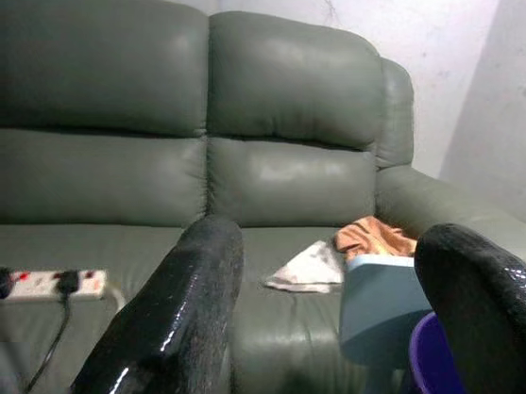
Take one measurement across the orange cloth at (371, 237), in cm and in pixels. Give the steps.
True size ~ 19.1 cm
Endpoints: (334, 240), (405, 235)
Size in pixels = sqrt((405 - 334)**2 + (240 - 235)**2) = 71 px
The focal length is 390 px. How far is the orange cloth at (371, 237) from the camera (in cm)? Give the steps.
Depth = focal length * true size / size in pixels = 390 * 19.1 / 71 = 104.9 cm
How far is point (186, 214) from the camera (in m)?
0.96
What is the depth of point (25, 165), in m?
0.87
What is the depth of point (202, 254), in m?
0.08
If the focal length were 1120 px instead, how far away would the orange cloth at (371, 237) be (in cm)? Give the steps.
Depth = focal length * true size / size in pixels = 1120 * 19.1 / 71 = 301.3 cm
